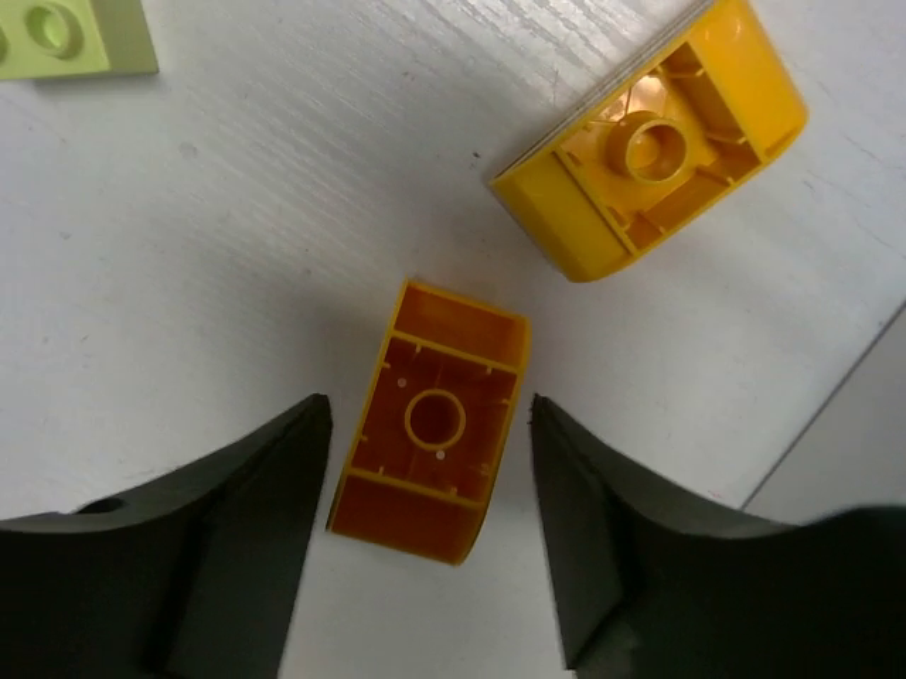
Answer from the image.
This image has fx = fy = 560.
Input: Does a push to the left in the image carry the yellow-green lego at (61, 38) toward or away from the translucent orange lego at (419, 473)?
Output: Away from.
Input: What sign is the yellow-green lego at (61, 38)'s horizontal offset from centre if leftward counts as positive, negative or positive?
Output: Positive.
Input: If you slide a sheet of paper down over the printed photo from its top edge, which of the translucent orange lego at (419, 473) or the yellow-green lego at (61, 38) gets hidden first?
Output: The yellow-green lego.
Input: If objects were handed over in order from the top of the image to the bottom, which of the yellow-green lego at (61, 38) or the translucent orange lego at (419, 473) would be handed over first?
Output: The yellow-green lego.
